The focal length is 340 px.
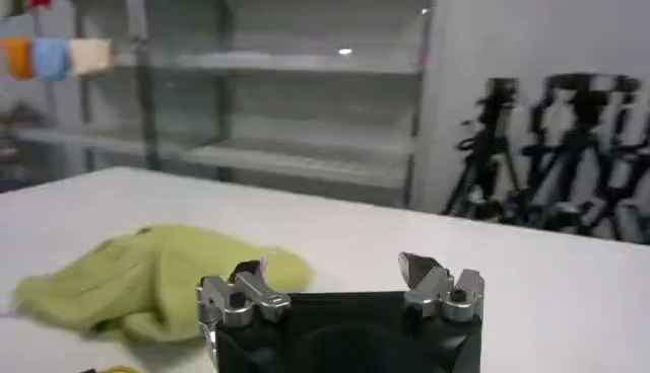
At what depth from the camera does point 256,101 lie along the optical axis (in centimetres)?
159.2

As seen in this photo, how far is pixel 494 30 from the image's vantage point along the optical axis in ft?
4.573

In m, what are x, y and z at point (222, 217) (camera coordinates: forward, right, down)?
(0.589, -0.186, 0.043)

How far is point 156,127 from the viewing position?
125.4cm

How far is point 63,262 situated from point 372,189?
1189mm

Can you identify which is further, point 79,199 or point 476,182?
point 476,182

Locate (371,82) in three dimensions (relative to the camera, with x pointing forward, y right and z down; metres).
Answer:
(1.413, 0.177, -0.465)

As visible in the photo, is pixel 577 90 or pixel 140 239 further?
pixel 577 90

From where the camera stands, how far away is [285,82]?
1.523 metres

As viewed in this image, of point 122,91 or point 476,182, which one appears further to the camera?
point 122,91

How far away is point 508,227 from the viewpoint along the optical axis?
0.594 m

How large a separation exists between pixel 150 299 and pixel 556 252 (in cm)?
54.8

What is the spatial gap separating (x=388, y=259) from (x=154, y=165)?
110.6 centimetres

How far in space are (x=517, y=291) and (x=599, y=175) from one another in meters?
0.990

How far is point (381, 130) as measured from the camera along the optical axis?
1.453 meters

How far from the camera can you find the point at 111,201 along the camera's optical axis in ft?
2.110

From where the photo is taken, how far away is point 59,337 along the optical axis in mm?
310
